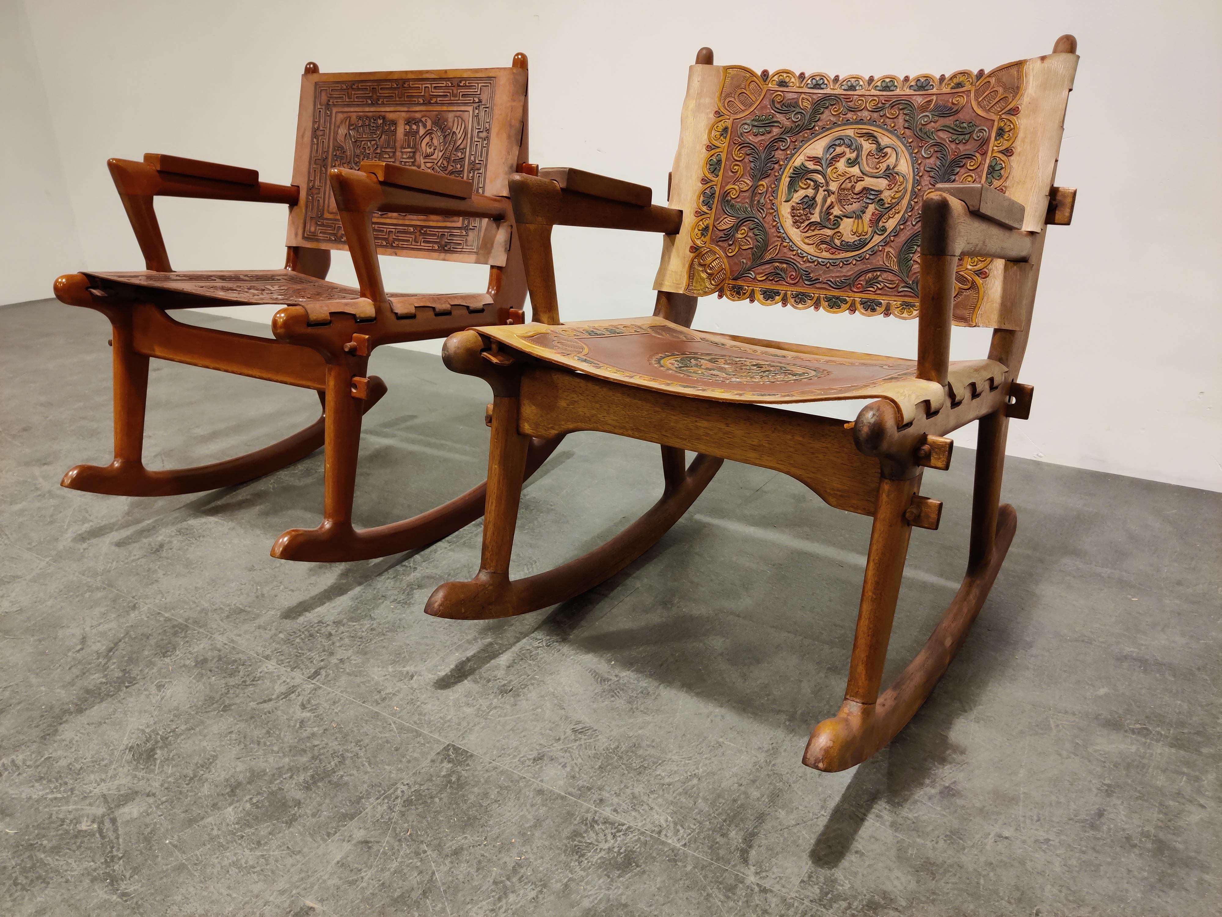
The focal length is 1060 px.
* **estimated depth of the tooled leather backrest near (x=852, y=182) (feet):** 5.2
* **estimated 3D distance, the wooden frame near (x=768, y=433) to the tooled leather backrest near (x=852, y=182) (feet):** 1.9
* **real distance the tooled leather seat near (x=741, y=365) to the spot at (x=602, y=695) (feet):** 1.5
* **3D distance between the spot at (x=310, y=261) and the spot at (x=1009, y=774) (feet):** 5.1
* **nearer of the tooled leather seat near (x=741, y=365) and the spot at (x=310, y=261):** tooled leather seat near (x=741, y=365)
